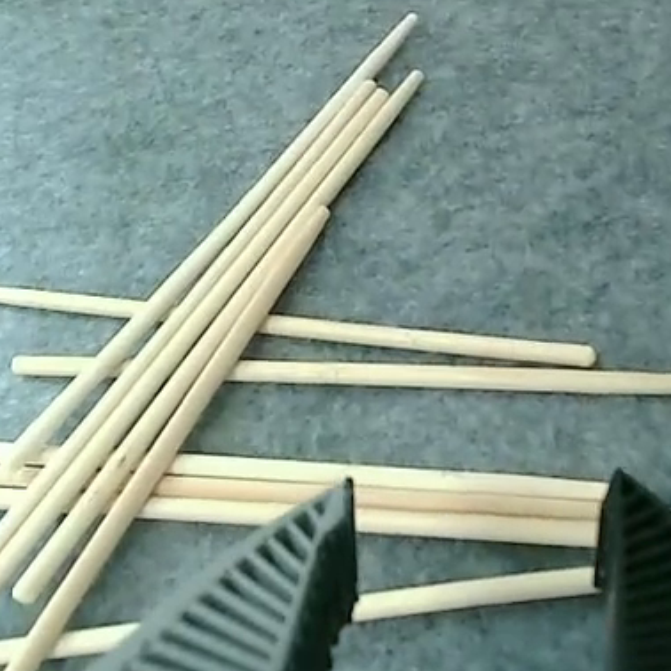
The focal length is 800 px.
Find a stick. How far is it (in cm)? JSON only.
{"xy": [183, 276], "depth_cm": 22.7}
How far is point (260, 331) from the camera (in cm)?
21.7
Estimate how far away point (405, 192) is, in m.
0.238
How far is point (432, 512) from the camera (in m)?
0.182
